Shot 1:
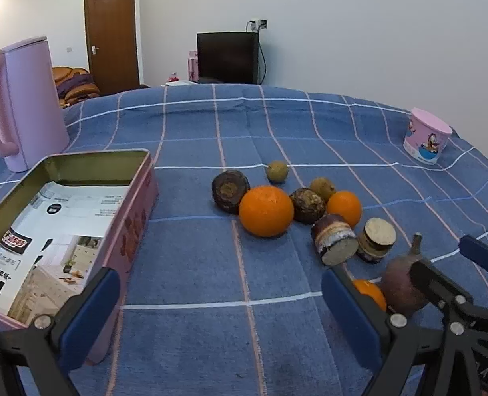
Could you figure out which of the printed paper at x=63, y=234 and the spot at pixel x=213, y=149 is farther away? The spot at pixel x=213, y=149.
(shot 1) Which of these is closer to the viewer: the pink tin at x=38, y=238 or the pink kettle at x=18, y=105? The pink tin.
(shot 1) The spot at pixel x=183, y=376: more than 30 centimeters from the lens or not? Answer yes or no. No.
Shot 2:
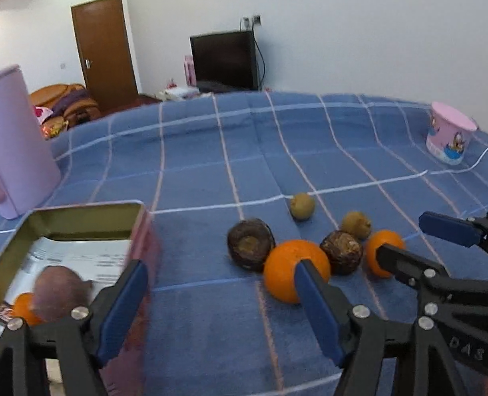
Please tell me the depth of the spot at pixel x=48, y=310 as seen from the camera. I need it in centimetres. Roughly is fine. 11 centimeters.
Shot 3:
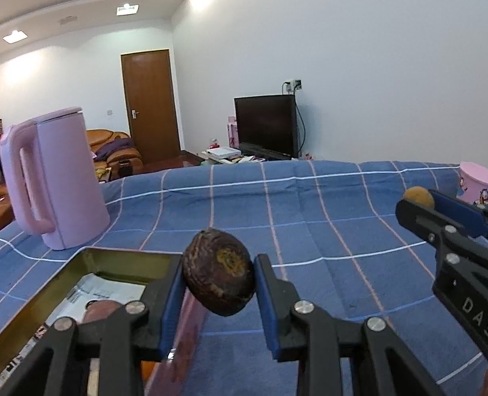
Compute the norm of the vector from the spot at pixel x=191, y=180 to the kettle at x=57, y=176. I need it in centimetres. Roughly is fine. 23 centimeters.
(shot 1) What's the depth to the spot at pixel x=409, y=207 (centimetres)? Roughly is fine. 26 centimeters.
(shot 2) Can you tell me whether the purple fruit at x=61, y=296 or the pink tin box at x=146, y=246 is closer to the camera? The purple fruit.
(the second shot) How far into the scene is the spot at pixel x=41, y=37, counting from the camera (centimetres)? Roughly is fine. 213 centimeters.
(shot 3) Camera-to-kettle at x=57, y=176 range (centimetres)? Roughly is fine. 28 centimeters.
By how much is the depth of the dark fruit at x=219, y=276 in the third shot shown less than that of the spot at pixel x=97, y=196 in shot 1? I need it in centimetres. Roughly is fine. 14 centimeters.
